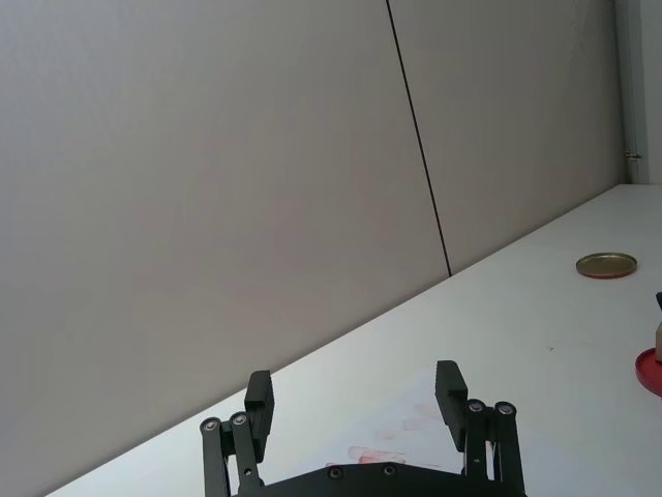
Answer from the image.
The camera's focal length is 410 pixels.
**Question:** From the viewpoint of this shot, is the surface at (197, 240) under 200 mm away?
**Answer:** Nope.

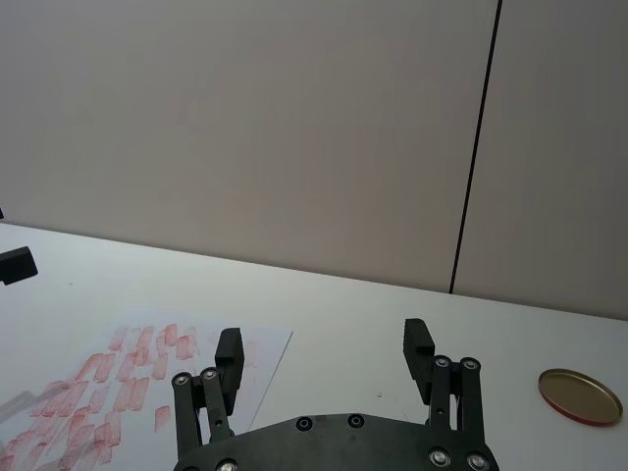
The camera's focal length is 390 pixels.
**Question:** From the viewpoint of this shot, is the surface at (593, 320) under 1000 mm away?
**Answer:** Yep.

